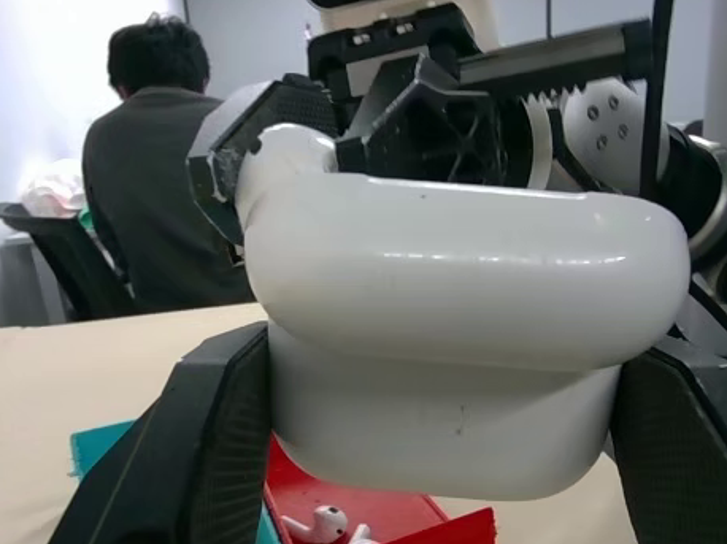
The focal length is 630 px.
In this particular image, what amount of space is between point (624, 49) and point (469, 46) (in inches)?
1.39

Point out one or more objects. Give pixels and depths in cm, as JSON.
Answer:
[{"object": "glossy white rounded case", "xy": [461, 343], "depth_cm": 7.3}]

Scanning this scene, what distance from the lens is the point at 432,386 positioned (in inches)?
3.29

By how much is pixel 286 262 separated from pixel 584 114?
20.4cm

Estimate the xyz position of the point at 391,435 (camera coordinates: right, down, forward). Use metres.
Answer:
(0.004, 0.023, 0.088)

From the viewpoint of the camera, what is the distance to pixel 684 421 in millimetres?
70

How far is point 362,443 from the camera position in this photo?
8.9cm

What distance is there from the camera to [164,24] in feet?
4.01

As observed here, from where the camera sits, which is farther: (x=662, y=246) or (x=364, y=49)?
(x=364, y=49)

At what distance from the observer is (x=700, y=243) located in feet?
0.88

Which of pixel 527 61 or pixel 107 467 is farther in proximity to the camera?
pixel 527 61

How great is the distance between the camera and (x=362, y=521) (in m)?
0.28

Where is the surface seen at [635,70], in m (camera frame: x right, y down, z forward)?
(0.056, -0.041, 0.125)

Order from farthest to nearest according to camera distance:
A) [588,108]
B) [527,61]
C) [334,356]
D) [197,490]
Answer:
[588,108] > [527,61] > [334,356] > [197,490]

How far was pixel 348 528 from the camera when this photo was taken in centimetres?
27.8

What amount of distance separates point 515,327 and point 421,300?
0.01 meters

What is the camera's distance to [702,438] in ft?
0.22
